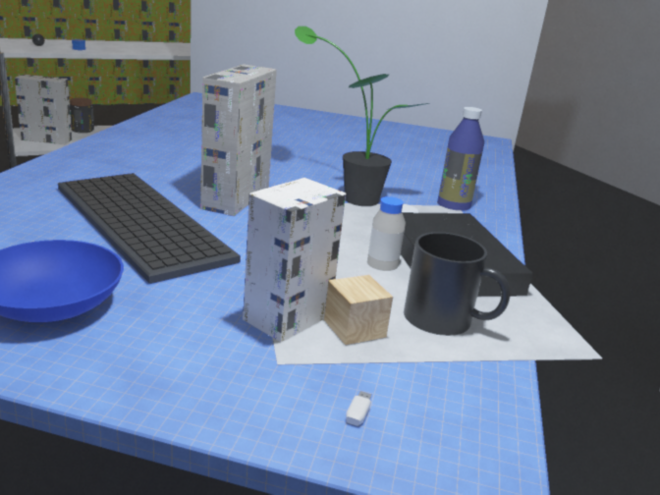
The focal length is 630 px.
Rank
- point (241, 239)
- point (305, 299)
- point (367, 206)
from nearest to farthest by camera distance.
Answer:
point (305, 299), point (241, 239), point (367, 206)

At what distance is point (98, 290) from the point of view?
732 mm

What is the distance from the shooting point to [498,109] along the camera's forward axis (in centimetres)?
160.4

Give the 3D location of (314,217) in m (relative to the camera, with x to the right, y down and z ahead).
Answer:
(-0.016, -0.031, 0.656)

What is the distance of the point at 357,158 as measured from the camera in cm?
107.6

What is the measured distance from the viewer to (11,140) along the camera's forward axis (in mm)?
1970

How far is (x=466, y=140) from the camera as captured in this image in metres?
1.066

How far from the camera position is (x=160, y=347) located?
65.9 centimetres

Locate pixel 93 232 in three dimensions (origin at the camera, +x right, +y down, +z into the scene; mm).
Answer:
(-336, -22, 891)

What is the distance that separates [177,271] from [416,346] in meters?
0.310

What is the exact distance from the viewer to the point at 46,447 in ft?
4.296

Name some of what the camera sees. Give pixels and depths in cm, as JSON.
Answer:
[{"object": "block", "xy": [357, 308], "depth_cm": 68.3}, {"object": "bowl", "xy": [45, 279], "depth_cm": 74.7}, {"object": "keyboard", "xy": [147, 227], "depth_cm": 88.4}, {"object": "bottle", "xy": [462, 162], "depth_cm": 107.9}]

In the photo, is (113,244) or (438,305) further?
(113,244)

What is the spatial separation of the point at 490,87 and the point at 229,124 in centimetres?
87.9

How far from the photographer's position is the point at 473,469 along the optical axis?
54.8 cm

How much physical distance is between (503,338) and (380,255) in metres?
0.201

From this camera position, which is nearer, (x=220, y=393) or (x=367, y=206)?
(x=220, y=393)

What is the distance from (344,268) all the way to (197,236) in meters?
0.209
